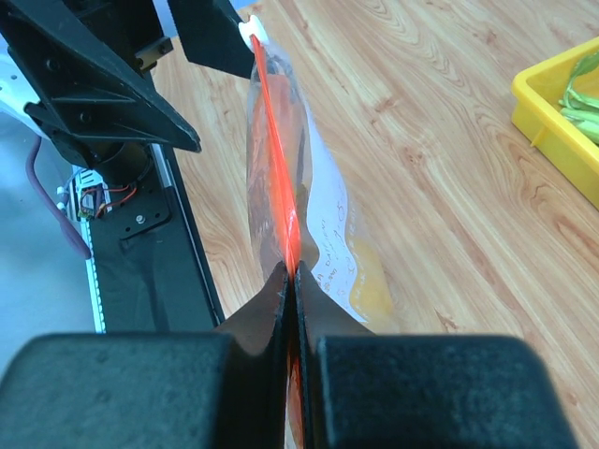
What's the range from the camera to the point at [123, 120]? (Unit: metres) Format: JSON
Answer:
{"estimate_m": 0.191}
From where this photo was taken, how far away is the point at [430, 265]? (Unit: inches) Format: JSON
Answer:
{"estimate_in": 14.6}
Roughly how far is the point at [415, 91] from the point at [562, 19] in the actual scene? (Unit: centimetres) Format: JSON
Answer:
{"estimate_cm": 22.8}
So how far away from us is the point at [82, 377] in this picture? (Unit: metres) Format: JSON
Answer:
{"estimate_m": 0.032}
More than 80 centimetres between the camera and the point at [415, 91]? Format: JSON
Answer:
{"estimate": false}
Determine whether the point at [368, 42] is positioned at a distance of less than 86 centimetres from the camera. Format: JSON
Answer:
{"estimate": true}
